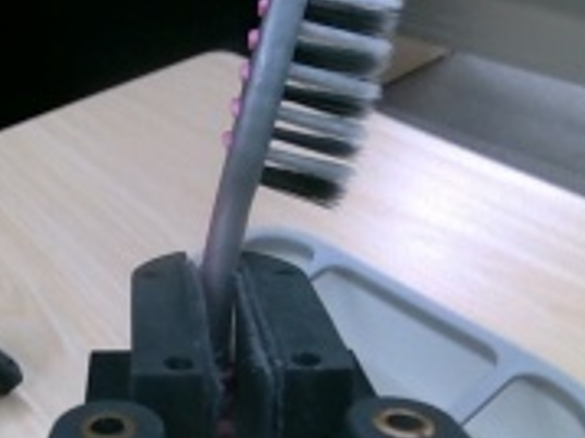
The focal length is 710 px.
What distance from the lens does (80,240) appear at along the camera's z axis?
47.3 centimetres

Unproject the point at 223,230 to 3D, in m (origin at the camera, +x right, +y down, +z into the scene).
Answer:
(-0.009, 0.002, 0.095)

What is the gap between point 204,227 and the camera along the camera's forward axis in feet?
1.598

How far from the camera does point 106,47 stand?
1322 millimetres

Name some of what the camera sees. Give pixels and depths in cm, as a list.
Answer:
- toothbrush (269, 125): 9.3 cm
- tub (504, 384): 23.0 cm

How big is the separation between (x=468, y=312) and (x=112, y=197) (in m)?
0.259

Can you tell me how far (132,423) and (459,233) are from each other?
0.435 meters

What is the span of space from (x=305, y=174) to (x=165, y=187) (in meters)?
0.442

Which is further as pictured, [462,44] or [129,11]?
[462,44]

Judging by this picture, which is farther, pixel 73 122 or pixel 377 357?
pixel 73 122

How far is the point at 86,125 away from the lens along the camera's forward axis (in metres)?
0.611

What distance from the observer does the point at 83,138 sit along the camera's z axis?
23.32 inches

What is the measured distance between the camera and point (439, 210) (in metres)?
0.509

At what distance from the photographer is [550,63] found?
1.642 metres

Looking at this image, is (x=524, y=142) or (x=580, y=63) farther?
(x=524, y=142)

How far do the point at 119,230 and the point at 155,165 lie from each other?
9.0 cm

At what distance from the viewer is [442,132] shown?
6.563ft

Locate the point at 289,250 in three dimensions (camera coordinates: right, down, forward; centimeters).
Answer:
(-0.2, 1.3, 29.1)
